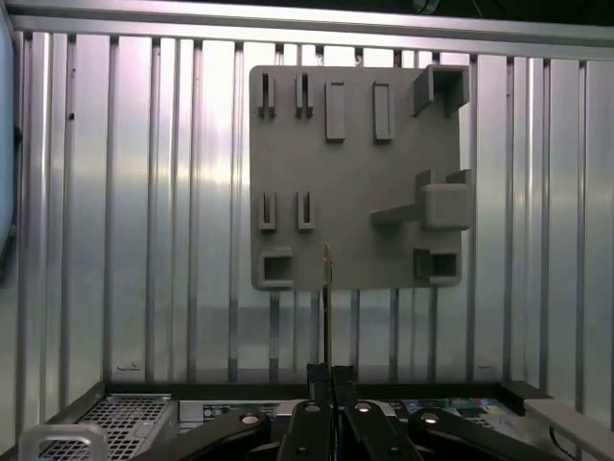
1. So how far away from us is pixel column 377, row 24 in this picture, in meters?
Approximately 0.381 meters.
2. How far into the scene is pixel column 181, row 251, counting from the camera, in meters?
Close to 0.366 meters.
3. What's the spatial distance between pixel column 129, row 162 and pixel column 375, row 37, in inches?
Just about 10.8 inches.
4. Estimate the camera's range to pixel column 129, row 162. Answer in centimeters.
Estimated at 36.3 centimeters.
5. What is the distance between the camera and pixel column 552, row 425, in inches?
Around 11.5 inches.
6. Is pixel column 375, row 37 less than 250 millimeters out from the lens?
no
